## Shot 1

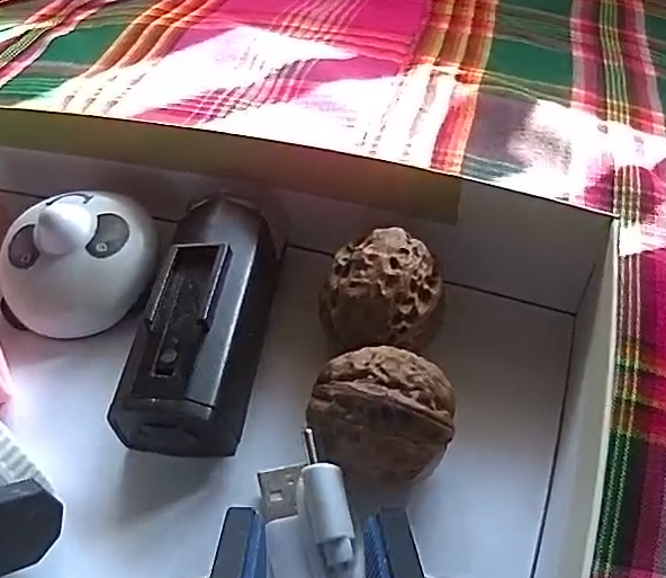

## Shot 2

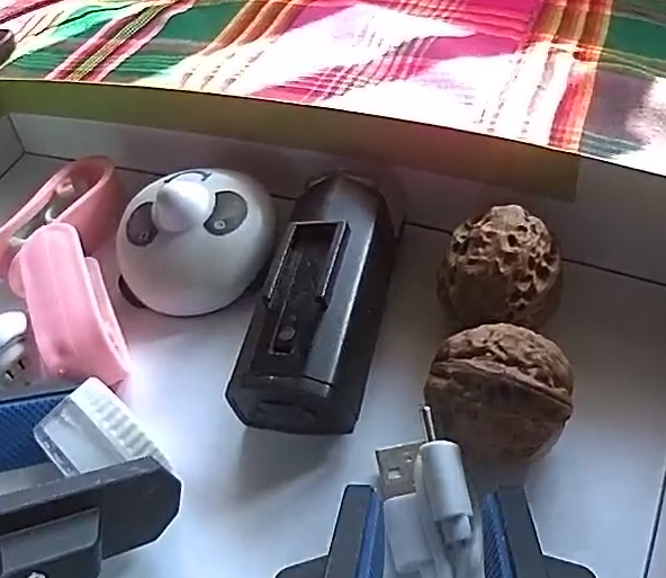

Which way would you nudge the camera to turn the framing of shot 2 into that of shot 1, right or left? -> right
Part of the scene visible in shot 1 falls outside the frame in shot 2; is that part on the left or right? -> right
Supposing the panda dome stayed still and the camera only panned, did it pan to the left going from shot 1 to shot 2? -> yes
